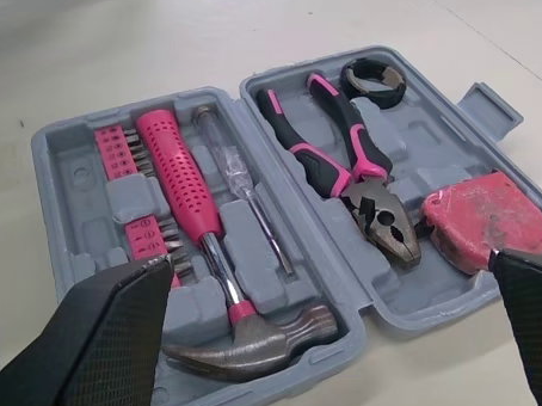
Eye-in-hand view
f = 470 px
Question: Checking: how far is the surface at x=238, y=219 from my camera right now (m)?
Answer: approx. 0.247 m

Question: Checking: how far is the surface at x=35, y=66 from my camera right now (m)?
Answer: approx. 0.365 m

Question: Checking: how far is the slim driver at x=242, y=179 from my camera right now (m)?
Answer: approx. 0.266 m

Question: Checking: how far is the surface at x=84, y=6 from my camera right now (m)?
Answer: approx. 0.423 m

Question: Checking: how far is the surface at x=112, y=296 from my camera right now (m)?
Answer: approx. 0.076 m

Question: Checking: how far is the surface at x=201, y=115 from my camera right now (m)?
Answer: approx. 0.300 m

